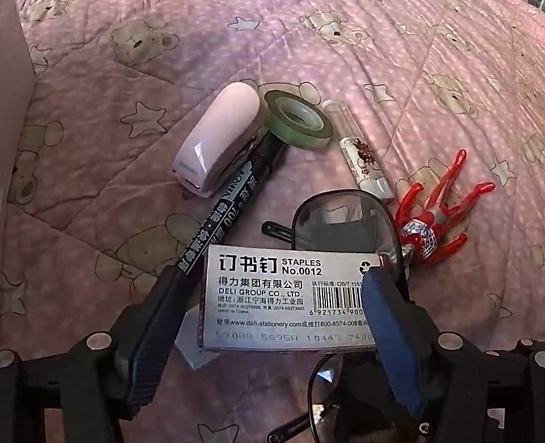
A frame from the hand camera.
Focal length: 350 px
(1) Camera distance of the point at x=247, y=62? In centimetres, please. Round it. Don't use digits.
Solution: Twenty-four centimetres
(2) How much farther off is the point at x=440, y=69 than the point at x=114, y=102? In centimetres, please. Round it. Don't use digits.
Solution: Ten centimetres
(3) What is the distance between the camera and the point at x=145, y=210? In centimetres, please. Round it. Don't use digits.
Solution: Seventeen centimetres
(4) What's the range from the camera to the point at x=397, y=353? In centimetres, please. Round it. Don't use digits.
Solution: Eight centimetres
(5) Is the point at x=259, y=114 further away from the camera than the point at x=416, y=154? Reply YES or NO.
Solution: NO
(6) Say how far the point at x=440, y=69 is from the point at x=259, y=114. In centimetres, please. Round it. Don't use digits.
Solution: Twenty-four centimetres
